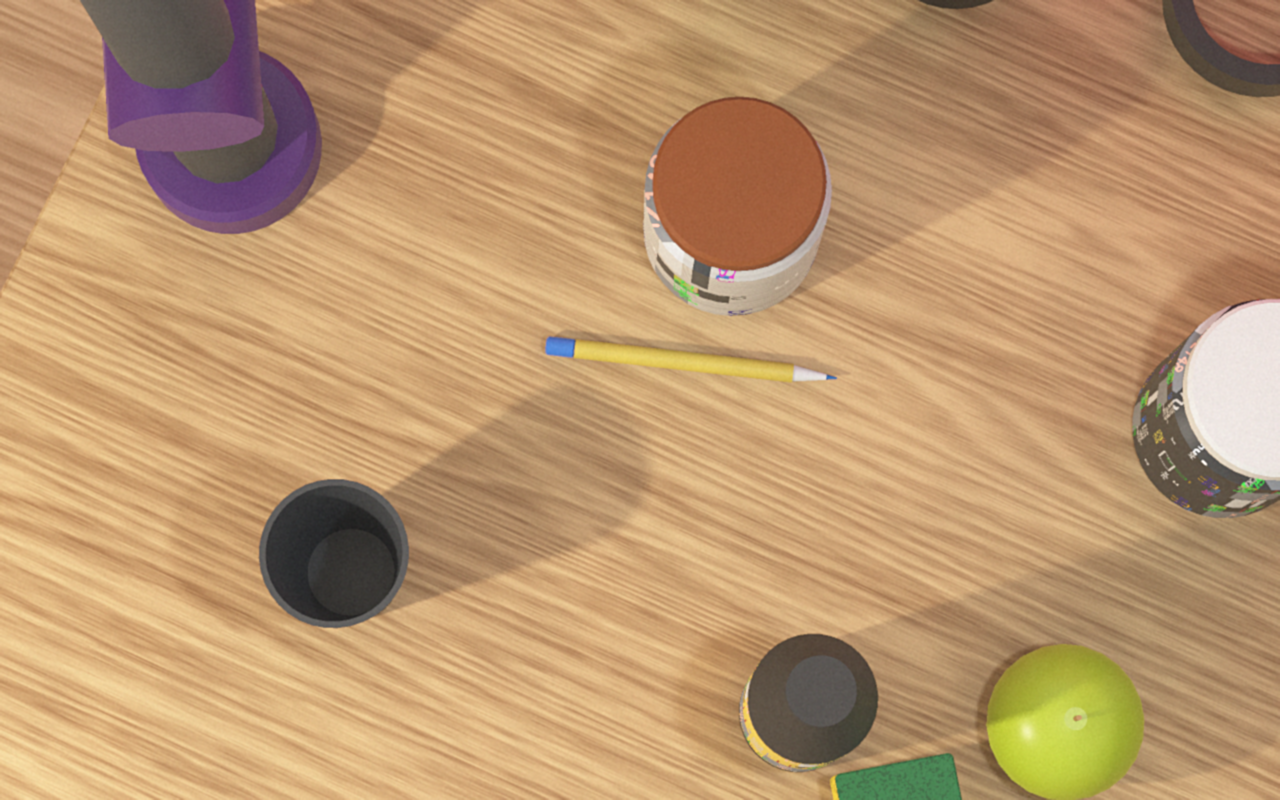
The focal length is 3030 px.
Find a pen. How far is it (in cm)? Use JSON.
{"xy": [680, 360], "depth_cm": 146.9}
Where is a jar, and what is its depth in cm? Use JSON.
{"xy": [735, 205], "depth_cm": 137.7}
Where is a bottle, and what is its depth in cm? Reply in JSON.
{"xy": [808, 703], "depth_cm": 128.0}
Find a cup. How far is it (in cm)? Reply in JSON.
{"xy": [333, 553], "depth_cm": 145.9}
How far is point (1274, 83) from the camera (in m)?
1.477
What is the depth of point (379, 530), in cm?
143.9
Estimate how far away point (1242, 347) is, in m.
1.344
